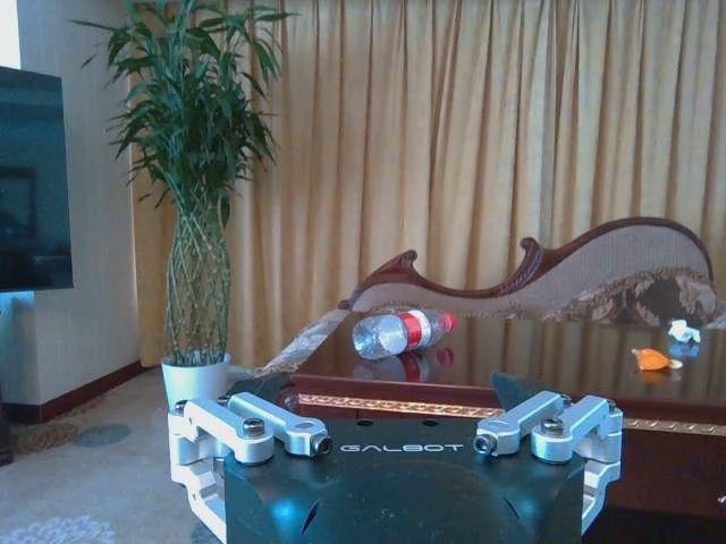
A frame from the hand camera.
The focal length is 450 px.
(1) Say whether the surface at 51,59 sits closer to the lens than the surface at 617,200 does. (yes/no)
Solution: Yes.
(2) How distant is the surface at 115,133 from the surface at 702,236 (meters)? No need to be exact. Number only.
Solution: 3.4
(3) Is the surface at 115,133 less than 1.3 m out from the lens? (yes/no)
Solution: No.
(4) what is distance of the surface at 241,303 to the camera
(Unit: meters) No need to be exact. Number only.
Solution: 2.8
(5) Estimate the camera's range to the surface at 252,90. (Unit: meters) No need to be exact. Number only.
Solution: 2.7
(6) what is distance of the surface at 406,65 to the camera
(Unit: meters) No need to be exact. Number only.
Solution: 2.6
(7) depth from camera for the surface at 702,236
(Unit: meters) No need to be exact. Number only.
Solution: 2.5
